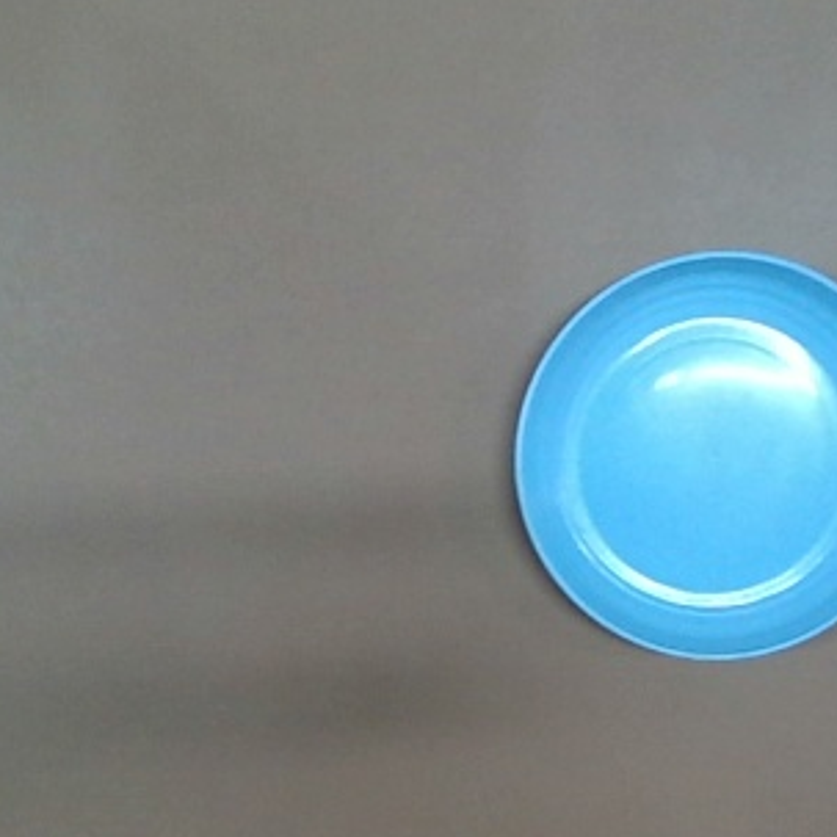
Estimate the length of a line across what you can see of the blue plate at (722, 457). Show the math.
Physical span: about 19.7 cm
Edges: (722, 252), (722, 658)
Span in pixels = 658 - 252 = 406 px
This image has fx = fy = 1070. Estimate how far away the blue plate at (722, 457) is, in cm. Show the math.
Distance = focal length * physical span / span in pixels = 1070 * 19.7 / 406 = 51.9 cm
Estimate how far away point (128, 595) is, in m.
0.562
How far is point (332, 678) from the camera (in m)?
0.565
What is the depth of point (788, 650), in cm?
55.1
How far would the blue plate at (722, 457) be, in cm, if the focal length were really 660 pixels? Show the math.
Distance = focal length * physical span / span in pixels = 660 * 19.7 / 406 = 32.0 cm
